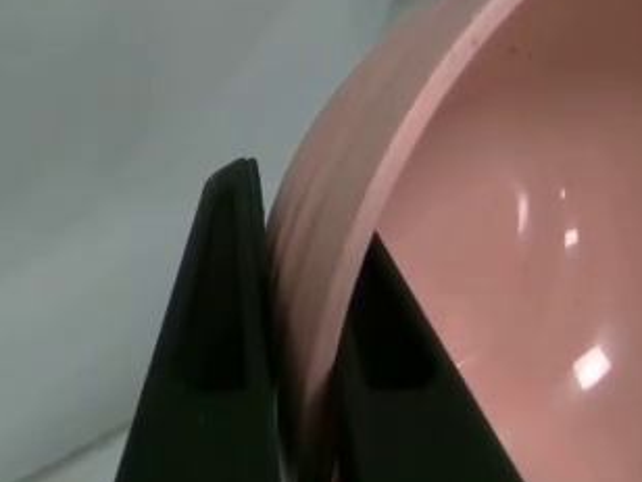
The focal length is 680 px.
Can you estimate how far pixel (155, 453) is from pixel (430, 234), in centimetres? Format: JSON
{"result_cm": 10.1}

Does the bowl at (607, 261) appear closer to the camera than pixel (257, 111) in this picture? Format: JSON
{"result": true}

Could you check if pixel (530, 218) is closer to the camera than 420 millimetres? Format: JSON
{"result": true}

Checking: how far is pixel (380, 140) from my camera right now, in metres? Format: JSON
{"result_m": 0.080}

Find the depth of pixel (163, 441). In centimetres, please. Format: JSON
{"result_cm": 6.9}

